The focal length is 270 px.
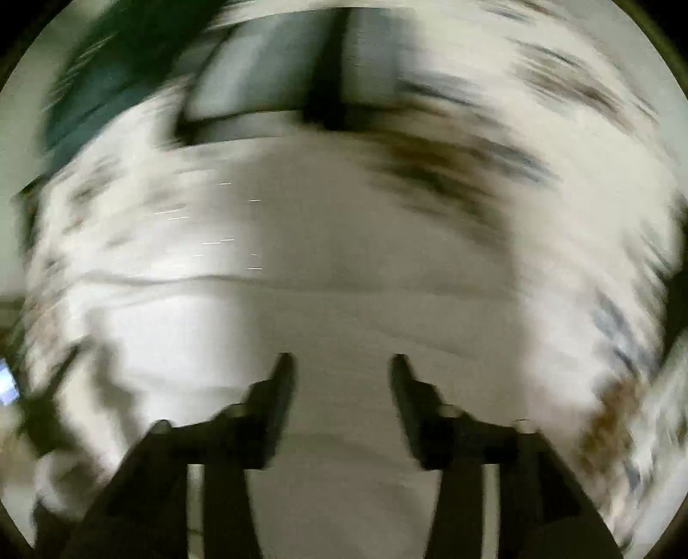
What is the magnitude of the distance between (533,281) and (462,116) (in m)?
0.150

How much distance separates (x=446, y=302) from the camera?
166 mm

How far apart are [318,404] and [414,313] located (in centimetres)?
9.2

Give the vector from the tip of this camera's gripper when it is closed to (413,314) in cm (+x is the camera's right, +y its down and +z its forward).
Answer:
(4.6, -2.5, 4.0)

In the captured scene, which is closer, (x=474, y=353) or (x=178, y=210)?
(x=474, y=353)

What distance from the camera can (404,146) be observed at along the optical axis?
0.180 meters

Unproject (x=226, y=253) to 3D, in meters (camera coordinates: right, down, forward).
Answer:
(-0.093, -0.035, 0.197)

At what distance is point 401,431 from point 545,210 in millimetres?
203

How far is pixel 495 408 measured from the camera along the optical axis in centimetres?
15.2

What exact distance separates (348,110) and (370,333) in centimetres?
18.3

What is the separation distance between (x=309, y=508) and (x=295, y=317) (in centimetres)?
16.5

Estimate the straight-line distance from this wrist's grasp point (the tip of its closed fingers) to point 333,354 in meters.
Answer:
0.048

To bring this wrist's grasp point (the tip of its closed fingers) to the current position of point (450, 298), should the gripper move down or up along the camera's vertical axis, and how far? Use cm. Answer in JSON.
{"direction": "up", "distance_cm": 3.5}

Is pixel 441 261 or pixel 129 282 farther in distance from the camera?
pixel 129 282

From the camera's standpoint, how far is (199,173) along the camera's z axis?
21.2 centimetres

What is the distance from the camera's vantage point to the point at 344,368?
174 mm

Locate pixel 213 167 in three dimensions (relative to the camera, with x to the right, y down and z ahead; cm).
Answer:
(-12.2, -12.3, 20.9)

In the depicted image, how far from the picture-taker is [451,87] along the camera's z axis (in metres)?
0.173

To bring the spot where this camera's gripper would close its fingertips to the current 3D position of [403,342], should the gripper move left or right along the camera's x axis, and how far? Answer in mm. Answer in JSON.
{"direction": "right", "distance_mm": 40}

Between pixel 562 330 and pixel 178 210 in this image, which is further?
pixel 178 210

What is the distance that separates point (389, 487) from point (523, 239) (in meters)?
0.213

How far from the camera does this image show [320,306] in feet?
0.593

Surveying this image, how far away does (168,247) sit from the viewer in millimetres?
210

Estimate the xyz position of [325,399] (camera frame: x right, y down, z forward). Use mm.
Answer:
(-11, 72, 175)

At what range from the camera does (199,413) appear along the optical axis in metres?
0.190
